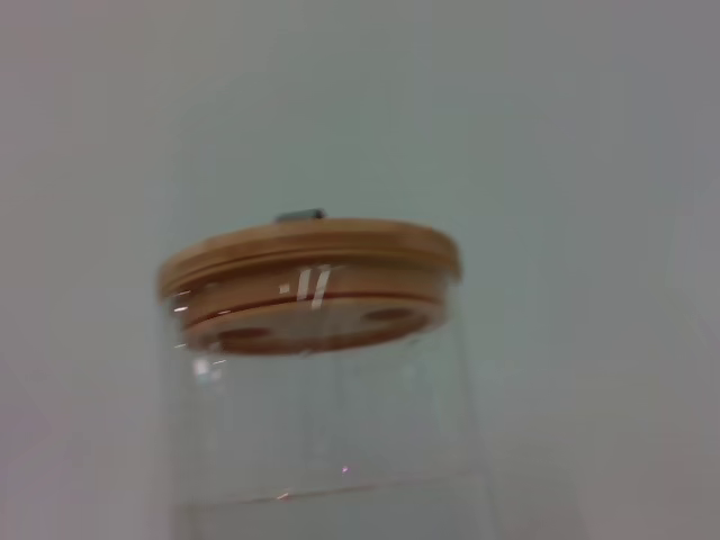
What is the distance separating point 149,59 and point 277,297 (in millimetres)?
376

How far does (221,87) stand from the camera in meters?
0.537

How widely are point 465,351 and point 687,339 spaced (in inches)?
5.34

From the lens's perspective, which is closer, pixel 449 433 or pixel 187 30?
pixel 449 433

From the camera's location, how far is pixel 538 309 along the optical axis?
1.456ft

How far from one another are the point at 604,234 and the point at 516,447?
0.148 meters

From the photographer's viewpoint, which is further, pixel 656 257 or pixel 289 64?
pixel 289 64

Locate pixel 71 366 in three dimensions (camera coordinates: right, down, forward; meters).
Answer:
(-0.253, 0.080, 0.587)

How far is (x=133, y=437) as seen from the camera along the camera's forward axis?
1.819 feet

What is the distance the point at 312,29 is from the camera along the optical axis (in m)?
0.512

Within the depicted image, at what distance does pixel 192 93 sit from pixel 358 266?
0.327 m

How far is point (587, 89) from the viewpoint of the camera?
44.0 cm

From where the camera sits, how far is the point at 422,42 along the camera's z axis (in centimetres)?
48.1

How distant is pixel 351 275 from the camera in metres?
0.282

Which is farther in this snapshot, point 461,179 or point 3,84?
point 3,84

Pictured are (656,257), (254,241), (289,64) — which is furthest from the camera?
(289,64)

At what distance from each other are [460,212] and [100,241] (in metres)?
0.314

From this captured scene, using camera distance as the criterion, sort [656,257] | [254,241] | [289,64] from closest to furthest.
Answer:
1. [254,241]
2. [656,257]
3. [289,64]

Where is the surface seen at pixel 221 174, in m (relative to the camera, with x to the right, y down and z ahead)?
(-0.115, -0.076, 0.533)

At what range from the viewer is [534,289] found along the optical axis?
445 mm

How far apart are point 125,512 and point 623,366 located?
39.9 centimetres

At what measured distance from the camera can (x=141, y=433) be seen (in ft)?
1.810

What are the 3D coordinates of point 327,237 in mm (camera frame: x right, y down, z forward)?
(-16, -14, 273)
